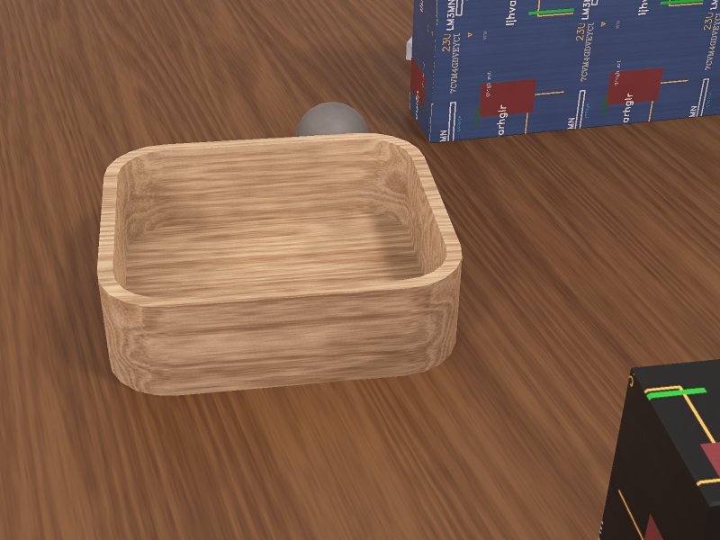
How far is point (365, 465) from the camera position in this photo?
0.550 m

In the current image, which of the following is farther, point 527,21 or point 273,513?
point 527,21

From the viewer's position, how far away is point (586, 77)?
32.45 inches

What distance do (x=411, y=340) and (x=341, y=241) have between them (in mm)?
133

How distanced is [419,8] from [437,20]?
0.042m

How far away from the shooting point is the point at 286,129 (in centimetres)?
84.2

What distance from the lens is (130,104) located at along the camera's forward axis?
0.872m

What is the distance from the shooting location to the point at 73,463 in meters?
0.549

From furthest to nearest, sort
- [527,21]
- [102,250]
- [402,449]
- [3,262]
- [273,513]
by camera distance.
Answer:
[527,21] > [3,262] > [102,250] > [402,449] > [273,513]

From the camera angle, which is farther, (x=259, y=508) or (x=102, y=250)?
(x=102, y=250)

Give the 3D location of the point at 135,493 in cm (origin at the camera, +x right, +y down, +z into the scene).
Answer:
(-10.6, 10.5, 53.3)

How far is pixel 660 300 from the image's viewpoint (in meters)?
0.668

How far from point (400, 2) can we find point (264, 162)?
406mm

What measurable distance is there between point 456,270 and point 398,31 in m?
0.458

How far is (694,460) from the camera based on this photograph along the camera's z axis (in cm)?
31.7

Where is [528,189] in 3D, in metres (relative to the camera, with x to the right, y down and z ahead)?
(0.115, -0.055, 0.773)

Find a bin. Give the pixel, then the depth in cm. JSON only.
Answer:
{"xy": [275, 243], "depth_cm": 70.7}

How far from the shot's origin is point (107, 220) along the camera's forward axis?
0.625 meters
